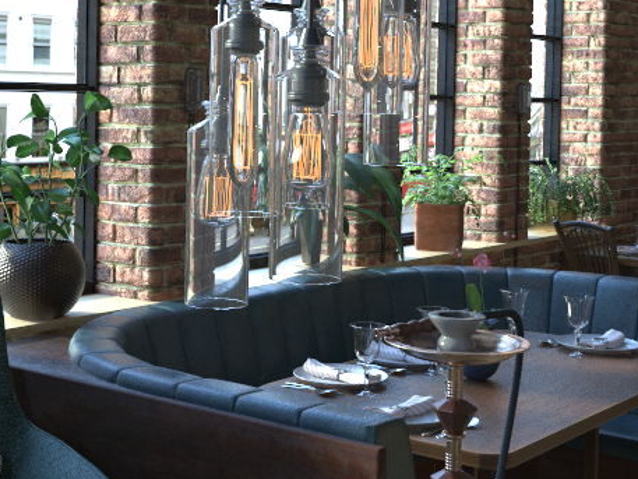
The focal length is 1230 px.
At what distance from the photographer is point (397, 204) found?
477 centimetres

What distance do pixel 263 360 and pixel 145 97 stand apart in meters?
0.94

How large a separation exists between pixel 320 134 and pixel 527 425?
6.81 ft

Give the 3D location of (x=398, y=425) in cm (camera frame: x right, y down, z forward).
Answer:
(16, 37, 257)

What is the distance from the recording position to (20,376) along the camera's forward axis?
3033mm

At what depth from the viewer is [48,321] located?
3.50 metres

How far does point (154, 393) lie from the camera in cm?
281

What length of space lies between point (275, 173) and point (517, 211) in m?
4.85

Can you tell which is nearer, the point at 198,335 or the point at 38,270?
the point at 38,270

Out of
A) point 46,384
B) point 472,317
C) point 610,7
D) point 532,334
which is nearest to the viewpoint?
point 472,317

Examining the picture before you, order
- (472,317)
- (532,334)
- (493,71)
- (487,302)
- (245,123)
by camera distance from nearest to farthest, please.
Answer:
(245,123) < (472,317) < (532,334) < (487,302) < (493,71)

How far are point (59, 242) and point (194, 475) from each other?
1182 millimetres

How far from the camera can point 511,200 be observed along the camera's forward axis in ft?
19.6

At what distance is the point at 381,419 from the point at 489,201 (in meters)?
3.48

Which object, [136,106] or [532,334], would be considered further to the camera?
[532,334]

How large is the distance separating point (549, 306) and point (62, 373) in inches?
93.8

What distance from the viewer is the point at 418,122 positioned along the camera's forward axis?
4.87 ft

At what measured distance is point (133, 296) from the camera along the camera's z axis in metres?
3.95

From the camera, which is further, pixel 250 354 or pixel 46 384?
pixel 250 354

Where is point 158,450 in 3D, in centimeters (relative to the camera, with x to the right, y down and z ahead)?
(-36, 47, 279)

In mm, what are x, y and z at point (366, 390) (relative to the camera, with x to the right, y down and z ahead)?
(127, 410, 3450)

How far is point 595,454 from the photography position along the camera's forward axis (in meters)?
4.02

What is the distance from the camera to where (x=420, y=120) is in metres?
1.49
